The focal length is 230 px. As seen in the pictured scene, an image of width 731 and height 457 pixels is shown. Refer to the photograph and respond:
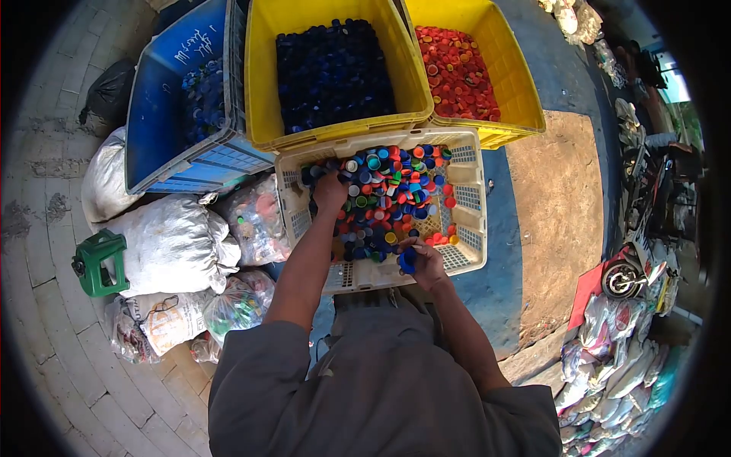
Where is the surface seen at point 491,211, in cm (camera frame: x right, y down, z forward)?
(87.0, -12.1, 134.4)

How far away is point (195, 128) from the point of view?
0.665m

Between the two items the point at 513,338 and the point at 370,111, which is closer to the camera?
the point at 370,111

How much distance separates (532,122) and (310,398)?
2.993 feet

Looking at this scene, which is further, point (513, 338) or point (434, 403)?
point (513, 338)

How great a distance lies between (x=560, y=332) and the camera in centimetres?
138.6

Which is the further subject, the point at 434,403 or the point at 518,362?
the point at 518,362

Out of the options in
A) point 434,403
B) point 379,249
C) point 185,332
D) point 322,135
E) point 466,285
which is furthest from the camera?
point 466,285

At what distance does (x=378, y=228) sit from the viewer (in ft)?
2.195

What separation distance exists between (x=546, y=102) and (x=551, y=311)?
1.800 metres

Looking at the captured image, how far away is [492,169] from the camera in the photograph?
50.82 inches

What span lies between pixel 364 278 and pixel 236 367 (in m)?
0.409

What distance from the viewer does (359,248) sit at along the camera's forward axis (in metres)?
0.683

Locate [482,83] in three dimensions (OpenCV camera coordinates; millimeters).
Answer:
(523, -613, 732)

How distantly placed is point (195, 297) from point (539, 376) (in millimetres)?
3110

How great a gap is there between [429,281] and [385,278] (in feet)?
0.415

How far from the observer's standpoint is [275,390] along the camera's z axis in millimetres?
183

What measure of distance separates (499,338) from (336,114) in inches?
71.21

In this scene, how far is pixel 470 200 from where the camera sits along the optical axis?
0.568 metres

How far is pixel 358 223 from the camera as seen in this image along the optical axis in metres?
0.658

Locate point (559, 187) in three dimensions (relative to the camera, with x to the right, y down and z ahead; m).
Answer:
(1.602, -0.337, 1.313)

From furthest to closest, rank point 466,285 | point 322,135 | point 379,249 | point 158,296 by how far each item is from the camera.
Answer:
point 466,285 → point 158,296 → point 379,249 → point 322,135

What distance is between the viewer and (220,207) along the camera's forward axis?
1032 millimetres
